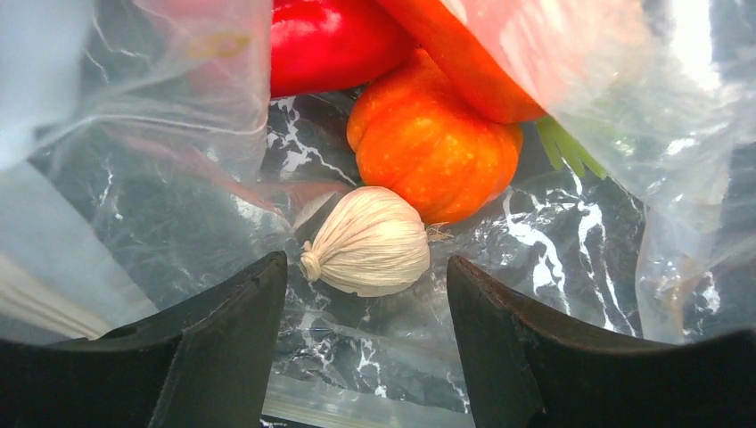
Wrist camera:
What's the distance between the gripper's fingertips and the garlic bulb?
2.0 centimeters

